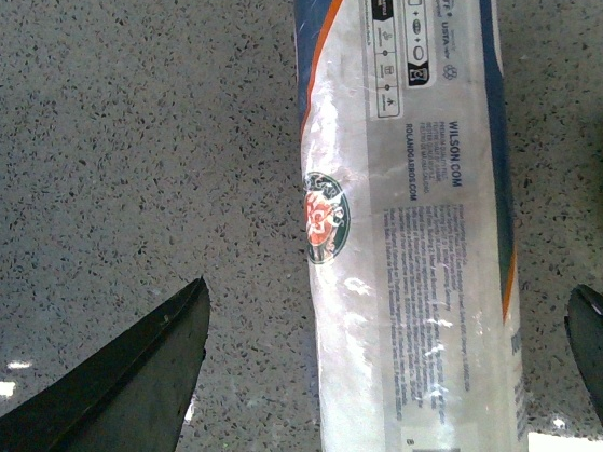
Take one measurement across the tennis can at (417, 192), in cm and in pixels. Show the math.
Physical size ≈ 6.5 cm
Opposite edges: (305, 200), (509, 186)
Size in pixels = √((509 − 305)² + (200 − 186)²) = 204 px
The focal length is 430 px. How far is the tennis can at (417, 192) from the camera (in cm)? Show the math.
Distance = focal length × physical size / size in pixels = 430 × 6.5 / 204 = 13.7 cm
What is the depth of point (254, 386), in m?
0.207
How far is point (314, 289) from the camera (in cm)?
14.5
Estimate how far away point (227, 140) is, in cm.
21.0
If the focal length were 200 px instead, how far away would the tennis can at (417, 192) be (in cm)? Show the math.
Distance = focal length × physical size / size in pixels = 200 × 6.5 / 204 = 6.4 cm
